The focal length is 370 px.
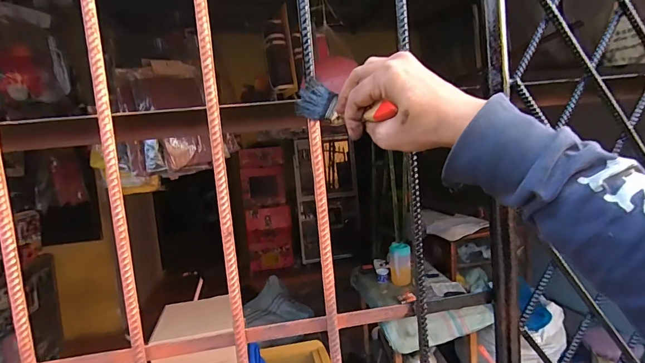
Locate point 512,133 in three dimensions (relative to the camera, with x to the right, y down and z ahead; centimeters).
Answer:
(13.7, -3.5, 26.4)

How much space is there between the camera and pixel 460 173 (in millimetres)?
290

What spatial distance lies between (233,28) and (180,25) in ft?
3.197

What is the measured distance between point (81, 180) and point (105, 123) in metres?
1.591

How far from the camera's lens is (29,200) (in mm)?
2085

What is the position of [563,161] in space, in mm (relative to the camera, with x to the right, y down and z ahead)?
(164, -13, 248)

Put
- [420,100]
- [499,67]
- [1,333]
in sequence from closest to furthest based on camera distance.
1. [420,100]
2. [499,67]
3. [1,333]

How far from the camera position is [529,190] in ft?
0.827

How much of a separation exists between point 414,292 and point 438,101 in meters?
1.895

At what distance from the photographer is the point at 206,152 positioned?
1012 mm

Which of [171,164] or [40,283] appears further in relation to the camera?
[40,283]

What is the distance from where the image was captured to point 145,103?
93.4cm

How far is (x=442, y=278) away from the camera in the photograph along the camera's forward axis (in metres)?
2.199

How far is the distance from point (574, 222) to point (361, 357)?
2.599m

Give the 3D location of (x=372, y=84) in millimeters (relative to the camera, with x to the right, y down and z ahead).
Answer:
(43, -83, 311)

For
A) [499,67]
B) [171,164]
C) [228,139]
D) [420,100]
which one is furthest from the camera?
[228,139]

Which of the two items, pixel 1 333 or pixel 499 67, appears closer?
pixel 499 67

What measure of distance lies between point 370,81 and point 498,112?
10.4 cm

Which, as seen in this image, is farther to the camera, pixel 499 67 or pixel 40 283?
pixel 40 283

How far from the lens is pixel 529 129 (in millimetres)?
266

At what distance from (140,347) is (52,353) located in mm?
2094

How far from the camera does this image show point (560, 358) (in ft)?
6.710

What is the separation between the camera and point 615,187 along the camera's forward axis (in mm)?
233
